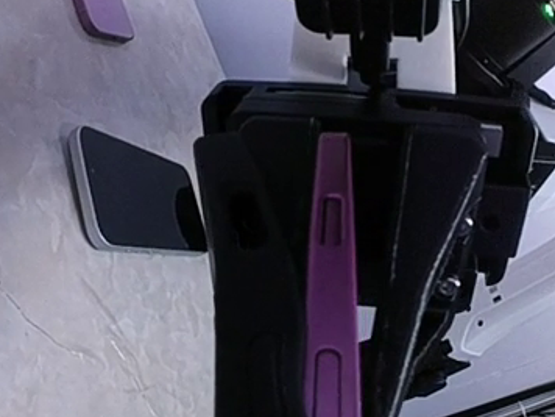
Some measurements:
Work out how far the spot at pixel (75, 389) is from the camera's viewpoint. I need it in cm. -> 22.3 centimeters
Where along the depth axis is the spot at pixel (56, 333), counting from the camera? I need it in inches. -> 8.9 inches
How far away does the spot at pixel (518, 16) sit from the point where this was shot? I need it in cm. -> 19.6 centimeters
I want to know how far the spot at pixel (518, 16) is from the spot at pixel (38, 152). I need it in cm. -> 23.1 centimeters
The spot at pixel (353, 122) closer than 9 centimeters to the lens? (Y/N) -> N
